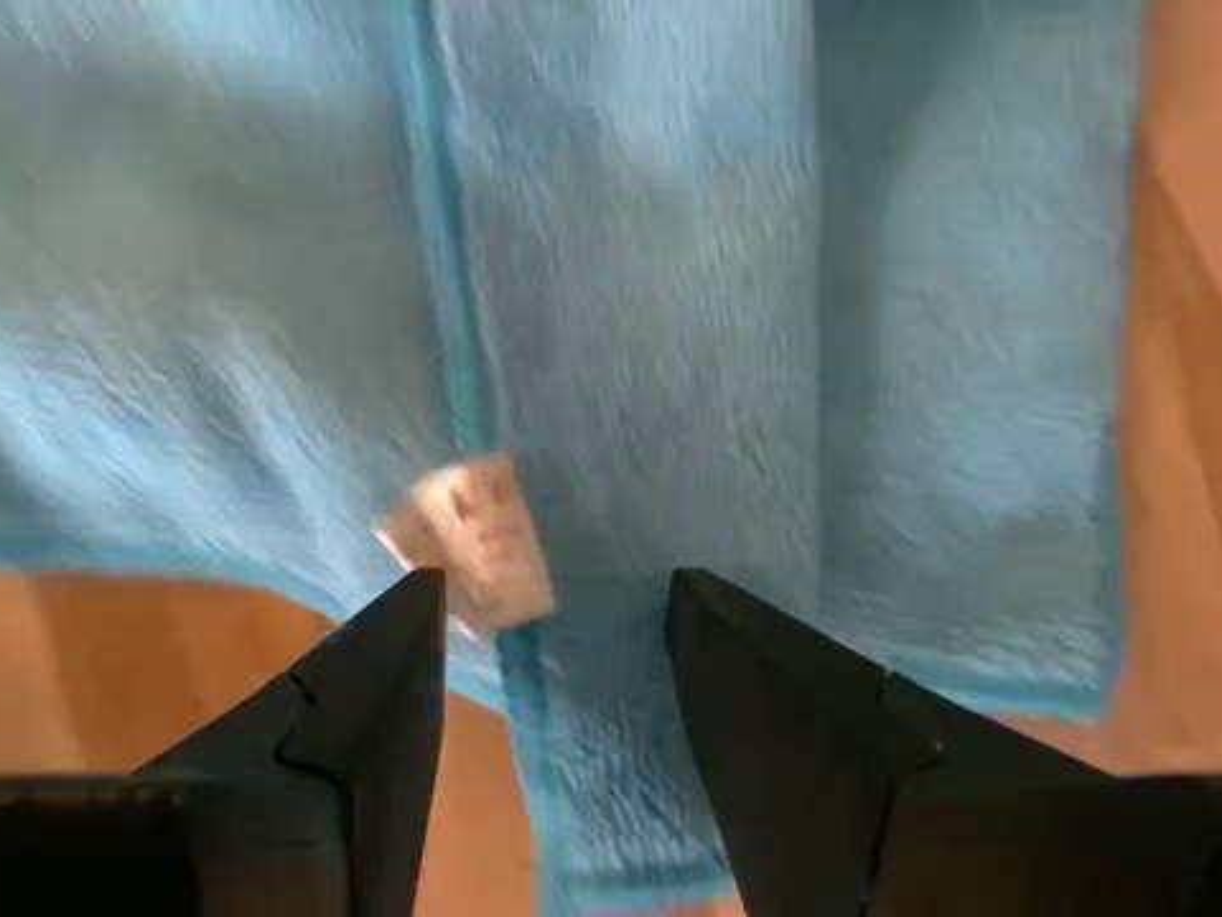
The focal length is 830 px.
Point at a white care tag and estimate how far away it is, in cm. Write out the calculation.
Pixel: (456, 531)
Endpoints: (436, 473), (489, 630)
Size in pixels = √((489 - 436)² + (630 - 473)²) = 166 px
True size ≈ 2.4 cm
Depth = focal length × true size / size in pixels = 830 × 2.4 / 166 = 12.0 cm
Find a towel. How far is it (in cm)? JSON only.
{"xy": [304, 245], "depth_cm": 12.8}
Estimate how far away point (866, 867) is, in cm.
6.2
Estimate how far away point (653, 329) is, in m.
0.121
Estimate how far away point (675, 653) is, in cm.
10.3
